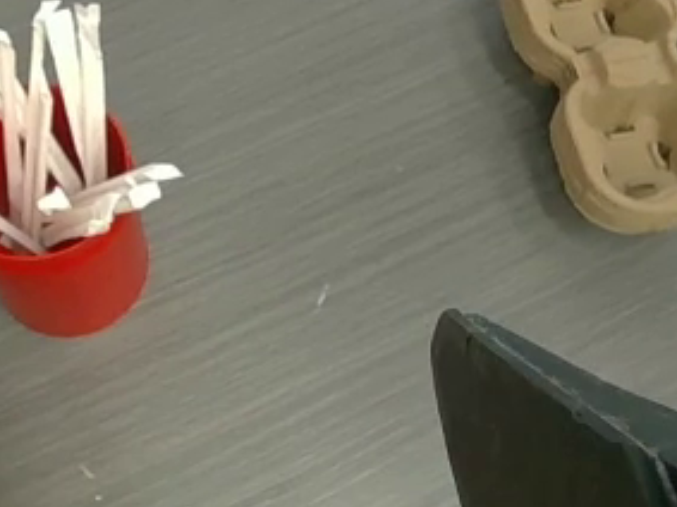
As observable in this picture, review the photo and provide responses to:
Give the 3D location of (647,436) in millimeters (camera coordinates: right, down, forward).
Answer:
(29, 18, 98)

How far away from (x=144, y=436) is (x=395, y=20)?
1.175ft

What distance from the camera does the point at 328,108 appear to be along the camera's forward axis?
683 millimetres

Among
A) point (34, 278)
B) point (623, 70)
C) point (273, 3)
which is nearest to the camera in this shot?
point (34, 278)

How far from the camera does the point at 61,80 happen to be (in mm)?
474

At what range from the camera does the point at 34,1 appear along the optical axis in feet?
2.260

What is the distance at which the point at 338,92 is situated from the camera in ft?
2.261

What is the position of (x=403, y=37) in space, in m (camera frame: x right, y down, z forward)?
(0.046, -0.162, 0.712)

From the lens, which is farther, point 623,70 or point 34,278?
point 623,70

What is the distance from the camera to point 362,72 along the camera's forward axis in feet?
2.287

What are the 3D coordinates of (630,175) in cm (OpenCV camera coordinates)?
(19.1, -5.3, 66.1)

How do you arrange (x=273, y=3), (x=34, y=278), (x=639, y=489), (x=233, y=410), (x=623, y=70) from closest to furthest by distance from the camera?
(x=639, y=489) → (x=34, y=278) → (x=233, y=410) → (x=623, y=70) → (x=273, y=3)

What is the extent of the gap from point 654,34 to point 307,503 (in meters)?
0.388

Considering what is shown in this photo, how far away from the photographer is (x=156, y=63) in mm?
681

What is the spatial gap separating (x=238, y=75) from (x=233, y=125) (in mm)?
42

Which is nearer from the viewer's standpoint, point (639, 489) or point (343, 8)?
point (639, 489)

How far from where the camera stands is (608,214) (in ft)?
2.021

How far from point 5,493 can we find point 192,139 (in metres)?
0.271

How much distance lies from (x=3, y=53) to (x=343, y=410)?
0.305 meters

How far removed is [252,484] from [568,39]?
381 millimetres

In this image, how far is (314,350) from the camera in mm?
621

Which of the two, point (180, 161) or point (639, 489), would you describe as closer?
point (639, 489)

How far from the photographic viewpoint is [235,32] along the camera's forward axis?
69.8 centimetres
